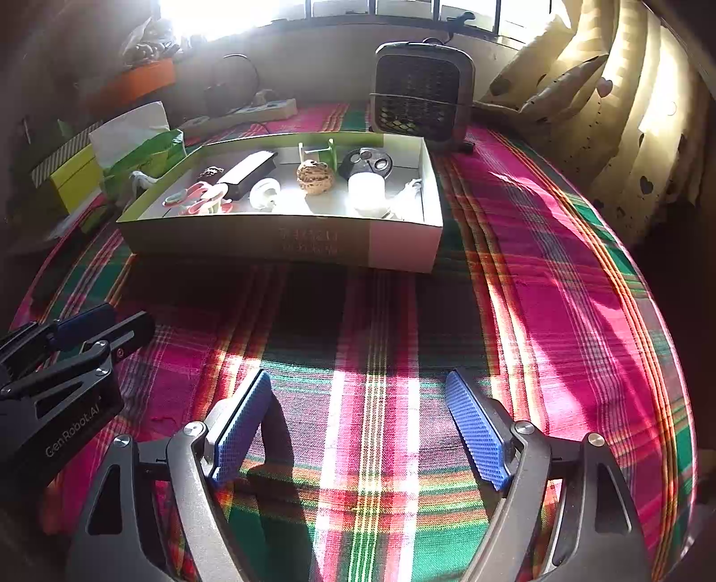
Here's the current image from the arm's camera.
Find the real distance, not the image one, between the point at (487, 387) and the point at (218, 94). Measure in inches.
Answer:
~22.9 in
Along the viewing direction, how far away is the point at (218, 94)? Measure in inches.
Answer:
~14.1 in
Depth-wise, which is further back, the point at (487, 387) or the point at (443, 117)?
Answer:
the point at (443, 117)
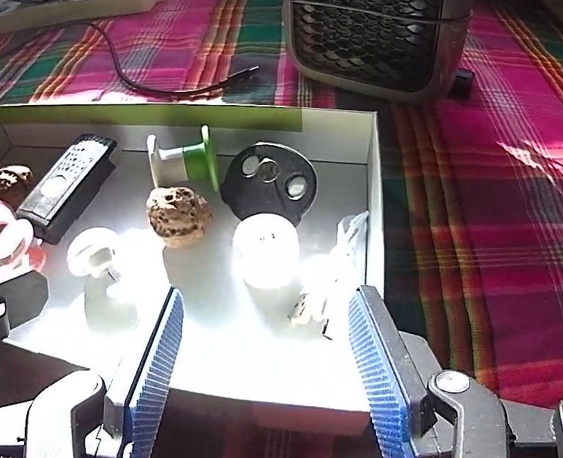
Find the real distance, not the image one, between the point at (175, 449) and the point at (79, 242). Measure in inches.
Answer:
~3.8 in
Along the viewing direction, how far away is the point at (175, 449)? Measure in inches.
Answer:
~5.9 in
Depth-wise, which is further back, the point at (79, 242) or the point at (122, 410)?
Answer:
the point at (79, 242)
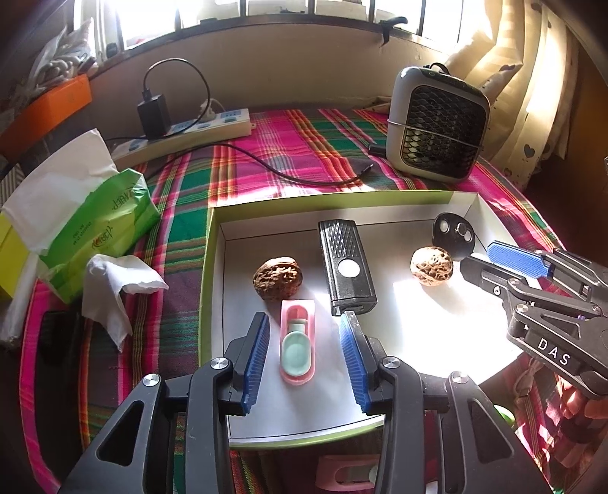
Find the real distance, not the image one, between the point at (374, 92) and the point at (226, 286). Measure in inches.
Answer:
~21.3 in
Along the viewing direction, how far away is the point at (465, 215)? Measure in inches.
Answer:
~7.8 in
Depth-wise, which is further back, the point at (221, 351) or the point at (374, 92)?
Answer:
the point at (374, 92)
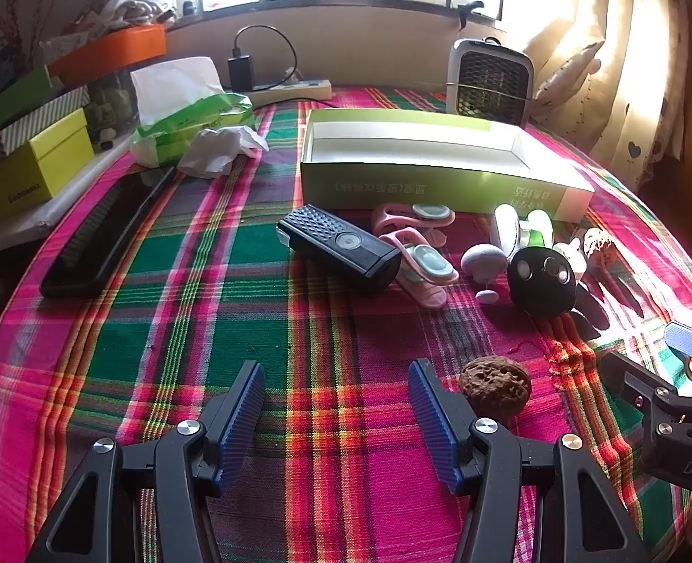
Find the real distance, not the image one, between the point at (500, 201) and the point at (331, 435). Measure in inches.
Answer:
~7.4 in
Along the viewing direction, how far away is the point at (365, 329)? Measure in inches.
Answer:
~5.5 in
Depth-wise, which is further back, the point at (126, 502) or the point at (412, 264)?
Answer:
the point at (412, 264)
